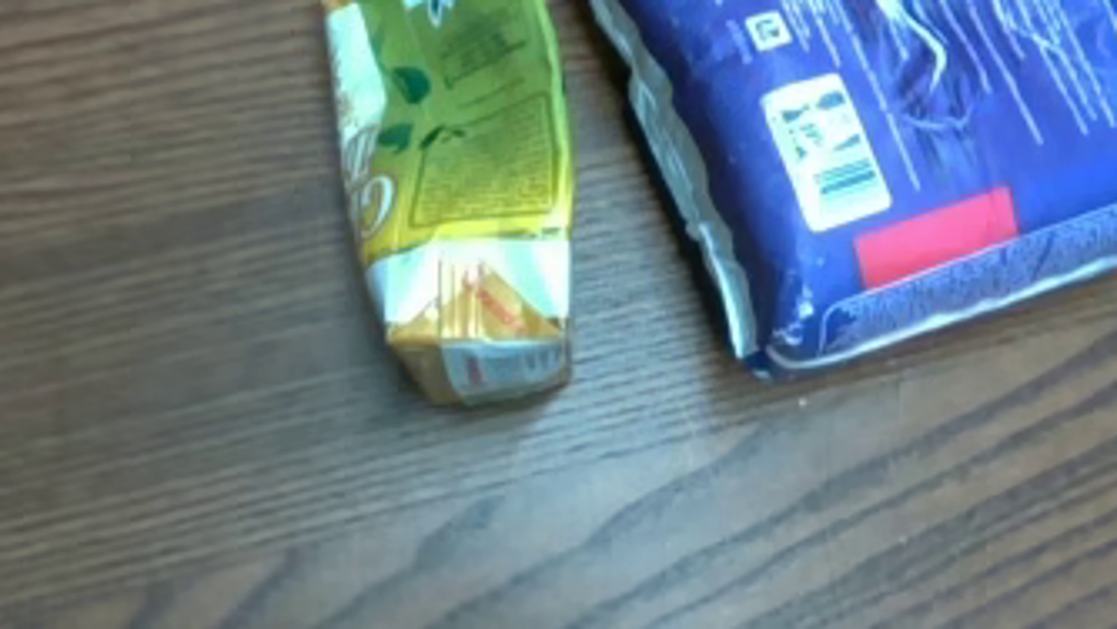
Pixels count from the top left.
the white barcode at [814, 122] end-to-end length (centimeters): 3.2
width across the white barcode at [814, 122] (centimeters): 1.8
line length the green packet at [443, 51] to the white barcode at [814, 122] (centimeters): 8.3
